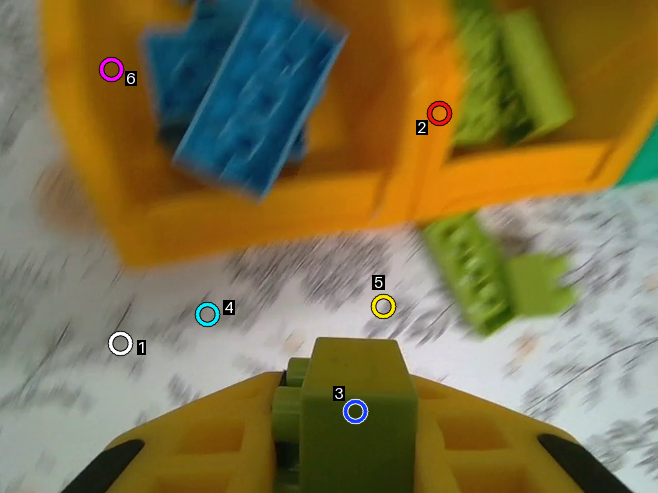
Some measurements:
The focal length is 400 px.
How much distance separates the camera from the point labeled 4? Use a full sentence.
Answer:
Measured from the camera, the point labeled 4 is 7.2 inches away.
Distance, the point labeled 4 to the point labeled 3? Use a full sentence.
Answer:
A straight line from the point labeled 4 to the point labeled 3 would be 5.2 inches long.
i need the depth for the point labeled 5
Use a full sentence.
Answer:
The image puts the point labeled 5 at a depth of 8.0 inches.
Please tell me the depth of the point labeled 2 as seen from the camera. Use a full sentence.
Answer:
Looking through the camera, the point labeled 2 is about 5.8 inches away.
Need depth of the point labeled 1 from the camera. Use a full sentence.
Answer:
The depth of the point labeled 1 is 6.8 inches.
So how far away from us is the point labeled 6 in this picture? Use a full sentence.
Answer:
Measured from the camera, the point labeled 6 is 5.6 inches away.
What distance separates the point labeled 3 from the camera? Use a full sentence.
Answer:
The distance between the lens and the point labeled 3 is 2.6 inches.
